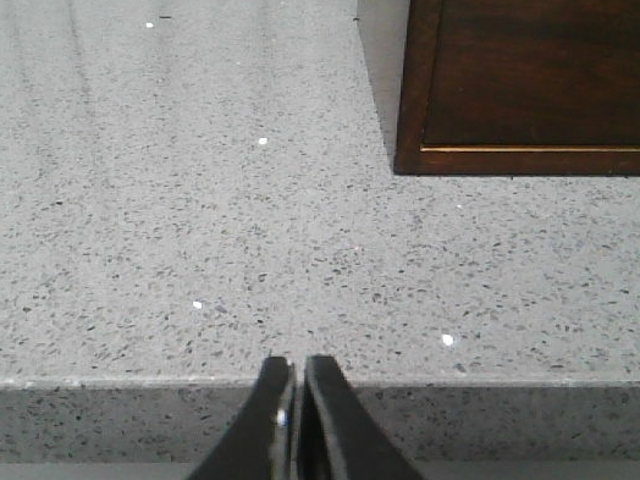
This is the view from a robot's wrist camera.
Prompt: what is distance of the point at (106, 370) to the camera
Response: 7.3in

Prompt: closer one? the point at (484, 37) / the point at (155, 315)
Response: the point at (155, 315)

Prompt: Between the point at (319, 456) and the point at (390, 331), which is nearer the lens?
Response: the point at (319, 456)

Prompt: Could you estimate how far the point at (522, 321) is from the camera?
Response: 8.1in

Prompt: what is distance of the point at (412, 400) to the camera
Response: 7.3in

